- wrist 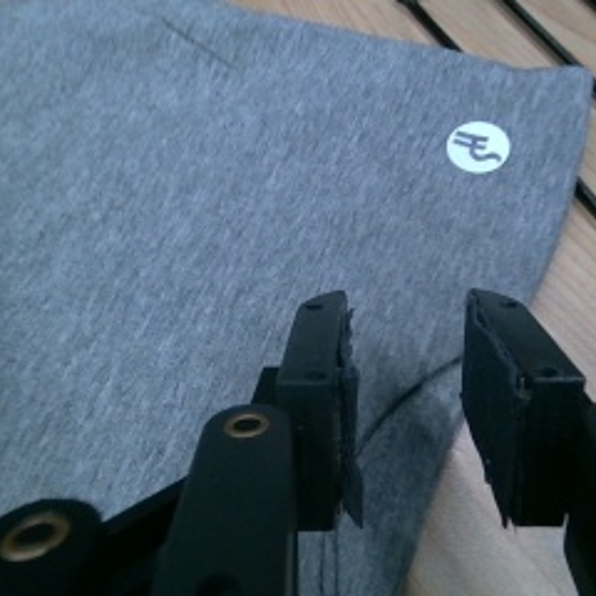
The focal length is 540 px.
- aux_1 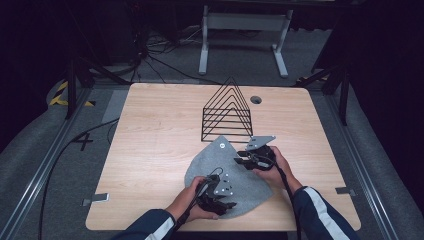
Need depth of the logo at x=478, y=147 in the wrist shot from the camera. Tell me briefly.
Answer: 156 mm.
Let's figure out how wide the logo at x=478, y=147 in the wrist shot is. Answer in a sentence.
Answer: I'd say 18 mm.
